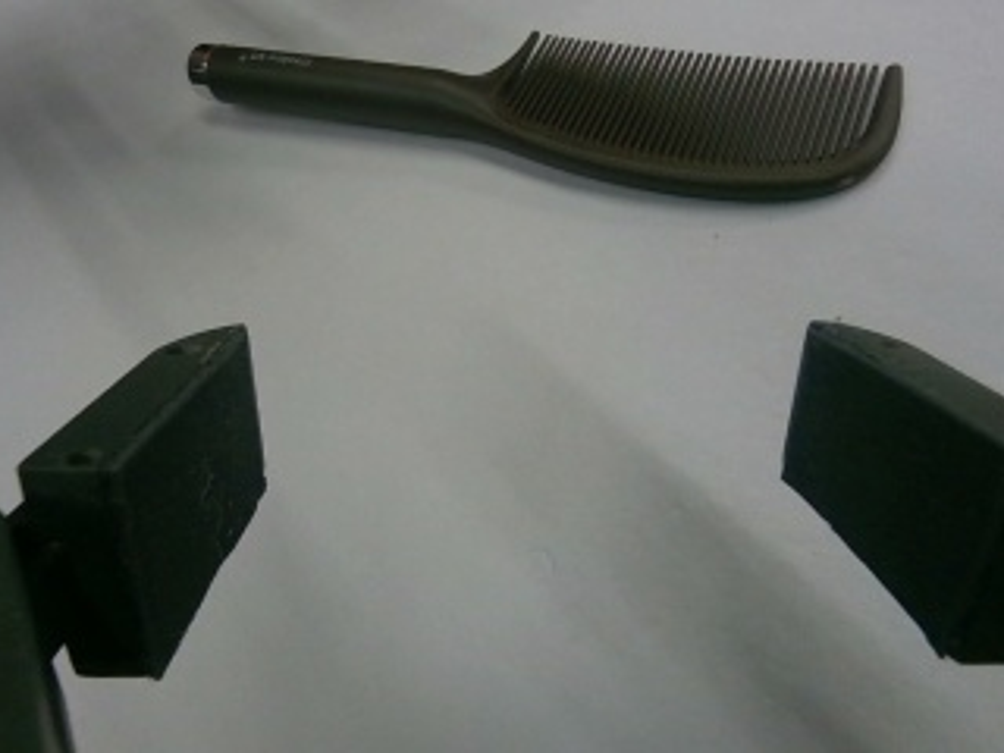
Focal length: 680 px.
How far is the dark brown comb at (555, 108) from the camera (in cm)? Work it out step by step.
Real size ≈ 21.4 cm
Opposite edges: (188, 77), (892, 138)
Size in pixels = √((892 − 188)² + (138 − 77)²) = 707 px
Distance = focal length × real size ÷ size in pixels = 680 × 21.4 ÷ 707 = 20.6 cm
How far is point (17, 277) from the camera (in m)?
0.234
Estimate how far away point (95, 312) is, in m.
0.214
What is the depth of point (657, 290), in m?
0.163
